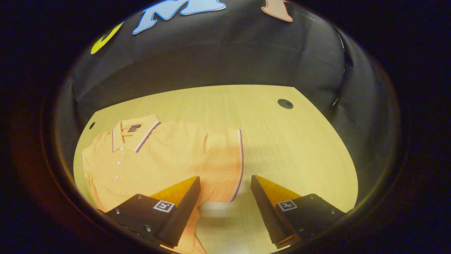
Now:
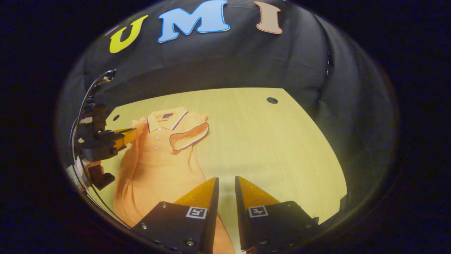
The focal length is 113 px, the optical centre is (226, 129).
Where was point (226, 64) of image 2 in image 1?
[219, 52]
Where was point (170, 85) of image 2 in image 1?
[147, 83]
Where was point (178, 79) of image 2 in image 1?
[157, 74]
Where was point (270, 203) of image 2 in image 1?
on the gripper
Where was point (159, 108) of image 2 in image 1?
[131, 114]
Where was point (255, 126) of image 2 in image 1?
[265, 151]
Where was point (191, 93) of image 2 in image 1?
[172, 92]
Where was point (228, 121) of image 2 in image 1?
[219, 141]
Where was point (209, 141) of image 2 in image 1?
hidden
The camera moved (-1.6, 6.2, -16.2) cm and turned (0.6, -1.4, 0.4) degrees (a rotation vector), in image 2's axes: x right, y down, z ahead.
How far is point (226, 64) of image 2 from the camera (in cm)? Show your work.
Same point in image 1: (219, 52)
Lens distortion: too large to triangulate
Depth ≈ 47.6 cm
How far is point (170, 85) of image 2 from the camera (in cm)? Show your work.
Same point in image 1: (147, 83)
Lens distortion: too large to triangulate
Depth ≈ 52.8 cm
